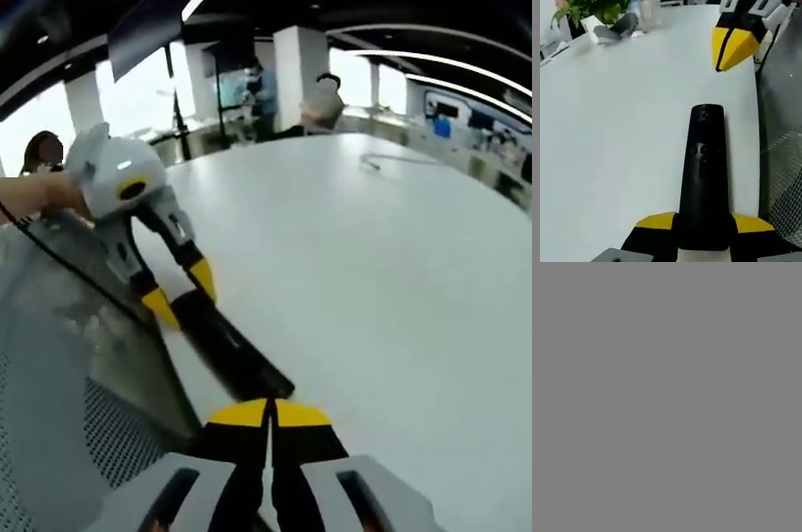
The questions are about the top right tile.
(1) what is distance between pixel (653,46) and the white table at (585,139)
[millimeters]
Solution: approx. 313 mm
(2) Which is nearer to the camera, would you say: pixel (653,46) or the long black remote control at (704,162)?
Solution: the long black remote control at (704,162)
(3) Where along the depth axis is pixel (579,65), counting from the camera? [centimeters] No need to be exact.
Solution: approx. 44 cm
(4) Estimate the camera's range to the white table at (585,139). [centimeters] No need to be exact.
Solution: approx. 22 cm
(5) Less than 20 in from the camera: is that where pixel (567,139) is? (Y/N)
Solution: Y
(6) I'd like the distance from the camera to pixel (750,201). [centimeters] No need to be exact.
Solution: approx. 12 cm
